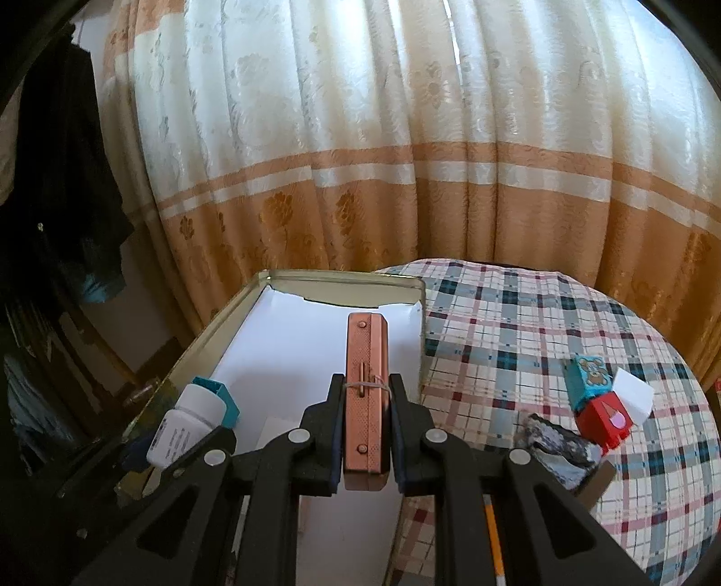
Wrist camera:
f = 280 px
- What's the grasp width for the slim copper-coloured case, in cm?
- 1.6 cm.
- How far is the plaid cloth at pixel (518, 325) away from the slim copper-coloured case at pixel (366, 396), in cm?
- 25.0 cm.
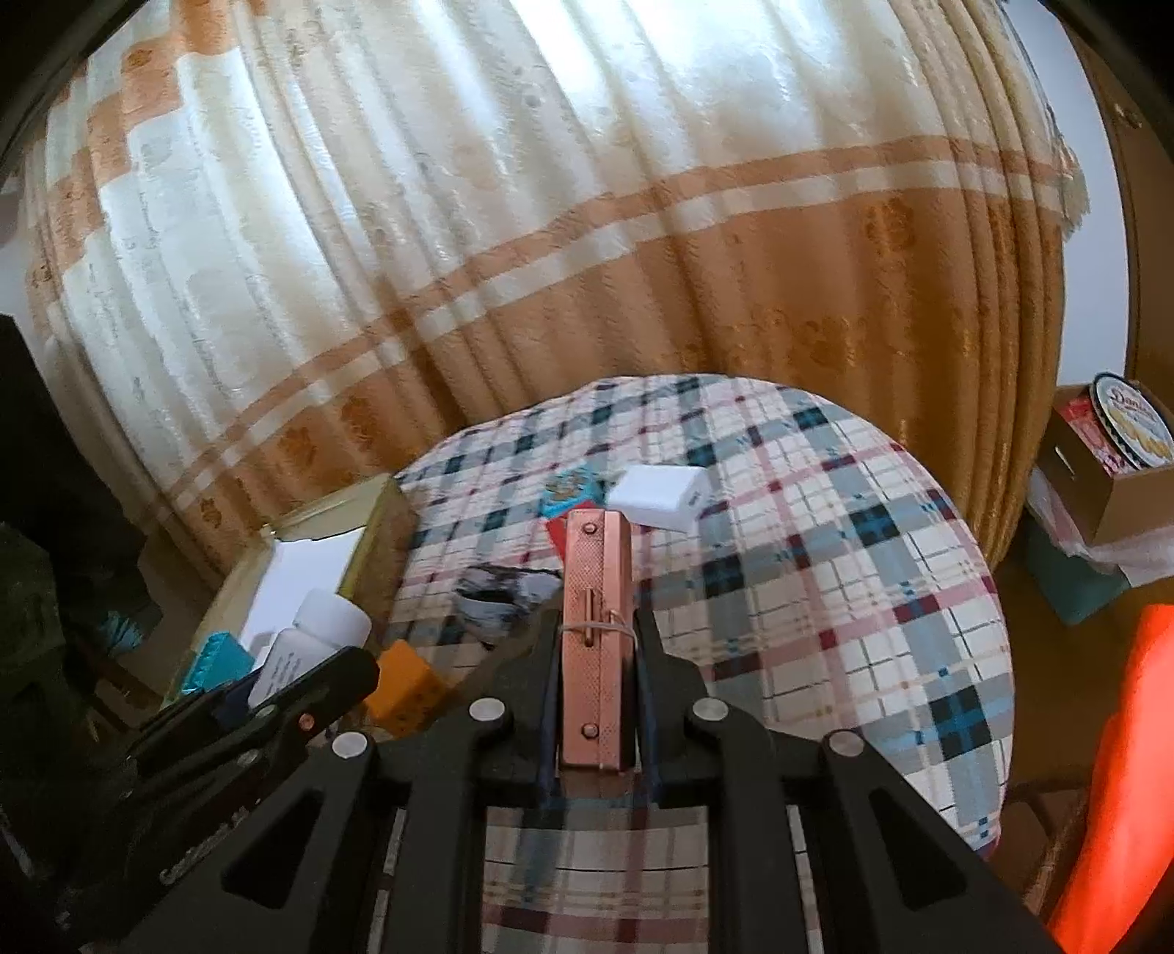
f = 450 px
- What's the grasp width for the copper case, in cm?
- 1.7 cm.
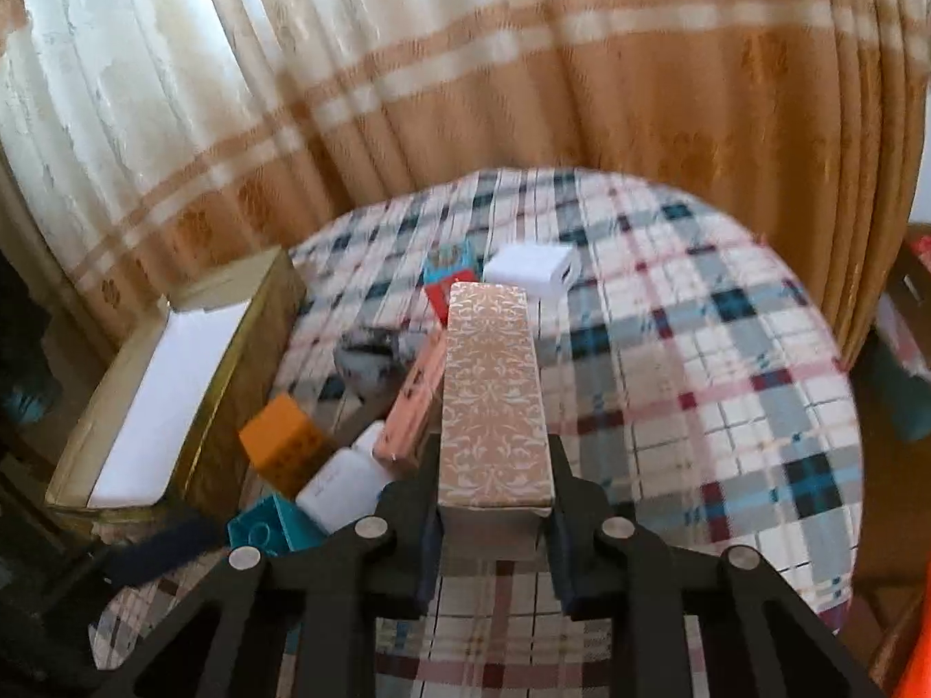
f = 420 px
- What's the grasp width for the patterned box, in cm?
- 2.5 cm.
